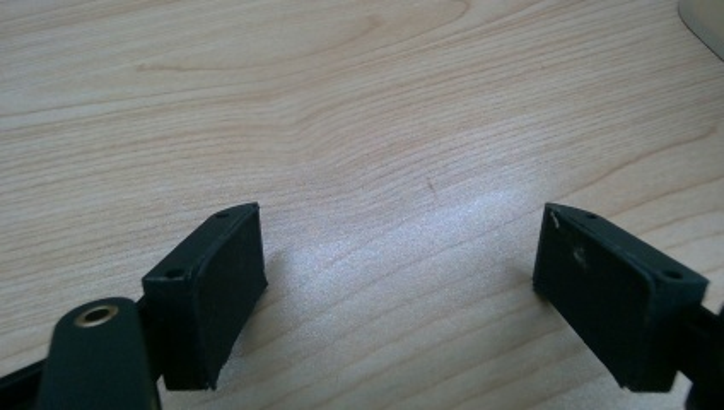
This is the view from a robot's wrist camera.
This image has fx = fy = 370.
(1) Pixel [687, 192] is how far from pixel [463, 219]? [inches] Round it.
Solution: 3
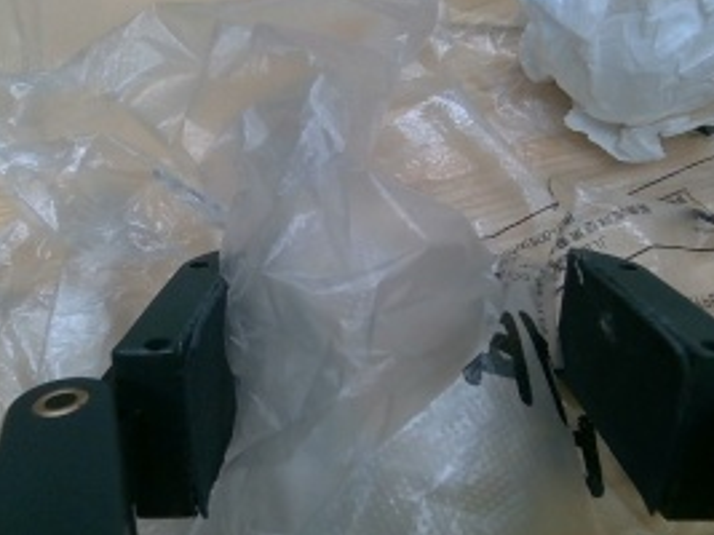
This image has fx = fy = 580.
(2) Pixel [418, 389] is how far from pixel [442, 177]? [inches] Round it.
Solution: 2
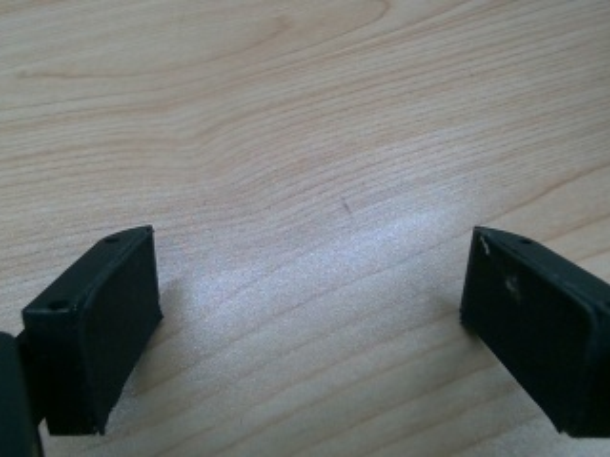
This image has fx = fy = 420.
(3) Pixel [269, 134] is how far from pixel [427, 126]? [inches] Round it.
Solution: 2
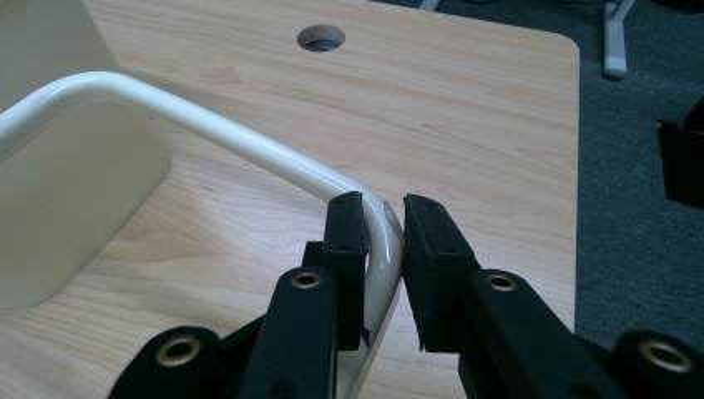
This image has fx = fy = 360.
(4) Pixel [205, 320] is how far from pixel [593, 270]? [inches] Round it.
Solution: 40
